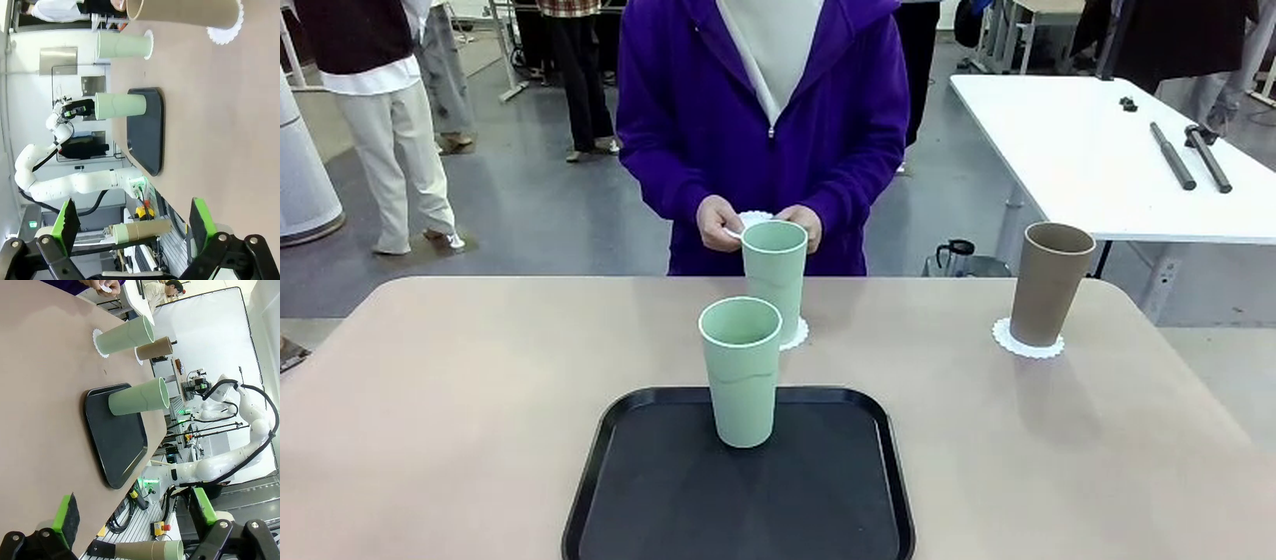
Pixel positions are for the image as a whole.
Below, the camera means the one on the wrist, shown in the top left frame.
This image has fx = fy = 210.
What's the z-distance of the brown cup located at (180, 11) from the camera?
24.0 cm.
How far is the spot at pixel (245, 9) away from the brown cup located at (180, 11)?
11.0 cm.
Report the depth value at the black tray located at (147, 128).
67.6 cm.
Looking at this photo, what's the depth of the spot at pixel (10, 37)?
353.8 cm.
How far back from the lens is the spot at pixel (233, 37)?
28.7 cm.
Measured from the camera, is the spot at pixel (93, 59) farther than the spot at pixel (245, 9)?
Yes.
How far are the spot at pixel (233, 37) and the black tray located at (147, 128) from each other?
42.8 cm.
